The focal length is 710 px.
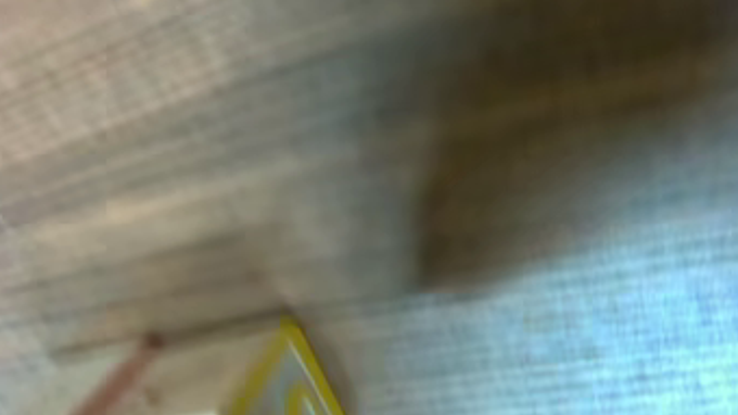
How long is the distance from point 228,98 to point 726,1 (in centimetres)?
7.0

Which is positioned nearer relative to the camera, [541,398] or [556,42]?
[556,42]

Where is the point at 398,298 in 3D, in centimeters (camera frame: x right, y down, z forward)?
(0.5, 1.5, 11.5)

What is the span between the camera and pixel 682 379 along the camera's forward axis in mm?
106

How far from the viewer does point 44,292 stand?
5.41 inches

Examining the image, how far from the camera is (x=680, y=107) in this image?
9.2 centimetres

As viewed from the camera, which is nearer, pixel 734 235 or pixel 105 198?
pixel 734 235

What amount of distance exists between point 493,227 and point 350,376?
0.039 m

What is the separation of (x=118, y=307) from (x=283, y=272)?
37 mm

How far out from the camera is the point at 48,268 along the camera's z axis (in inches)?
5.30

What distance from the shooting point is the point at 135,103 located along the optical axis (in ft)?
0.378

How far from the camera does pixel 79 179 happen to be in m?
0.124

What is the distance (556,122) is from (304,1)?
39mm

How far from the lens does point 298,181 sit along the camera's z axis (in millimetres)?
112

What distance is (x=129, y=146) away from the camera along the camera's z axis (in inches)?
4.68

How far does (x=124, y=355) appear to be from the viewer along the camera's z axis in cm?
13.5

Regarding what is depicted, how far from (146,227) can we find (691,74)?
89 mm

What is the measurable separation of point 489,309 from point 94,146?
2.81 inches

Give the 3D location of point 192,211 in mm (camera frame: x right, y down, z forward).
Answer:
(-30, 1, 120)

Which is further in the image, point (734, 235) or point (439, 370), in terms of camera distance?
point (439, 370)

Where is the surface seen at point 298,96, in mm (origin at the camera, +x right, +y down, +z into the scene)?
(-10, -16, 107)
